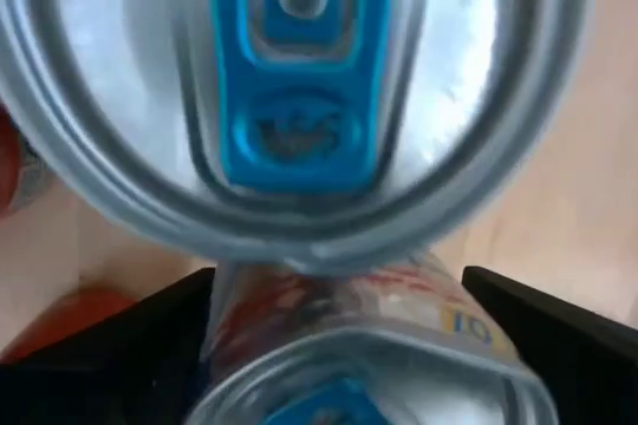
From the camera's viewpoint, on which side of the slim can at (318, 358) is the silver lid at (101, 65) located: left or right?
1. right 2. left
2.

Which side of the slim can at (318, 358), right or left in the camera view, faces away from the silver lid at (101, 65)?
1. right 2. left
1.

